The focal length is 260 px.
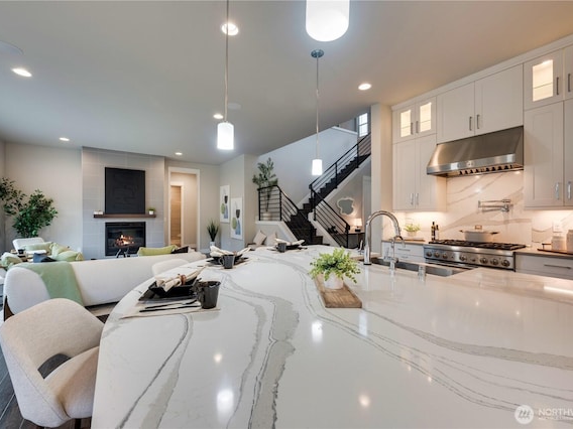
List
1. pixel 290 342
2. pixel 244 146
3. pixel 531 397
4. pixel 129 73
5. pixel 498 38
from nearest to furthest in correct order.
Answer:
pixel 531 397 < pixel 290 342 < pixel 498 38 < pixel 129 73 < pixel 244 146

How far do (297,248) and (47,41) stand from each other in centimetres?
316

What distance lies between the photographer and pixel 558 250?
259cm

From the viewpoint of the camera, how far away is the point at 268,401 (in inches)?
21.1

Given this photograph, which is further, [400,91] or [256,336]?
[400,91]

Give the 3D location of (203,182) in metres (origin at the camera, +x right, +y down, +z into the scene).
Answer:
(-2.67, -1.02, 8.36)

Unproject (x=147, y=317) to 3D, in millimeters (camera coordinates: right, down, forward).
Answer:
(-524, 390, 985)

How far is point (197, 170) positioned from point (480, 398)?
8.52 metres

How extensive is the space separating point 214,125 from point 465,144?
3.92 m

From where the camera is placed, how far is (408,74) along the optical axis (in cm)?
308

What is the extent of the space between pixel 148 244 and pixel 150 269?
509cm

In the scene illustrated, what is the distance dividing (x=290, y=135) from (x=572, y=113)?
13.1 ft

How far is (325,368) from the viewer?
0.66 metres

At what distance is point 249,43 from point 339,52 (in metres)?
0.90

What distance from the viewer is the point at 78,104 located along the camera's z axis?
12.8 ft

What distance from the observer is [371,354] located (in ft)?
2.37

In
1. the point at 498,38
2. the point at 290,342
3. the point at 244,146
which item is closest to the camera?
the point at 290,342

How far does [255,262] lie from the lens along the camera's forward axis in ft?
6.79

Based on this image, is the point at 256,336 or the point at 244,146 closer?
the point at 256,336

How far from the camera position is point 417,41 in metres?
2.52

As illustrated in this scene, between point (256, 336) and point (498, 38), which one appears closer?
point (256, 336)

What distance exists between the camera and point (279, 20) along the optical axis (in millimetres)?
2247

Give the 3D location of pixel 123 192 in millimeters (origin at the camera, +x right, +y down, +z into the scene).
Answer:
(-4310, -575, 6891)
